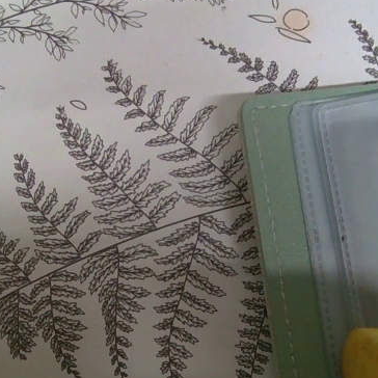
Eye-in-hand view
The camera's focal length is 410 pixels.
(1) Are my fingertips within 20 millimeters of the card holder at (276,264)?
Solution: Nope.
